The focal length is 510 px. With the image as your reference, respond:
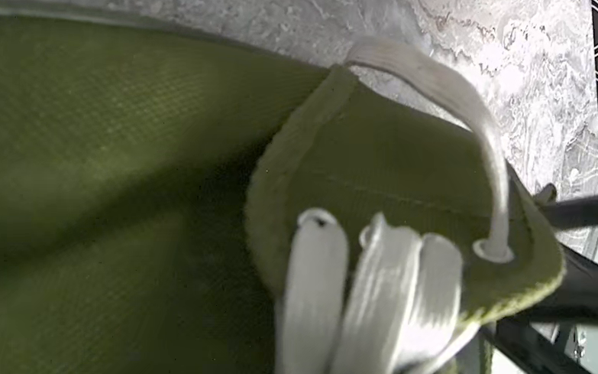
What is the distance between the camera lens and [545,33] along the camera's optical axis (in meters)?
0.33

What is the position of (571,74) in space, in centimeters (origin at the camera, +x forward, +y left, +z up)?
(38.4, -22.7, 8.7)

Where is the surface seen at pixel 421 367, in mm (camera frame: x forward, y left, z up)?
(88, -21, -28)

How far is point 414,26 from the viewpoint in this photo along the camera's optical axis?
207 mm

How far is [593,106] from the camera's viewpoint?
0.45 meters

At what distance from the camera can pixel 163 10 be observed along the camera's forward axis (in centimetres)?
13.3

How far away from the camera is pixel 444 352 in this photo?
0.294 ft

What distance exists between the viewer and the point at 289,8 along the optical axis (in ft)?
0.52

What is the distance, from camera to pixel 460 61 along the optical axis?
0.24 m

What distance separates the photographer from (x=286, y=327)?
9.4 cm

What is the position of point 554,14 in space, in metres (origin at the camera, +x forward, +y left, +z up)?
(0.336, -0.186, 0.118)

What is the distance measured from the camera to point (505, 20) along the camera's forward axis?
0.891ft
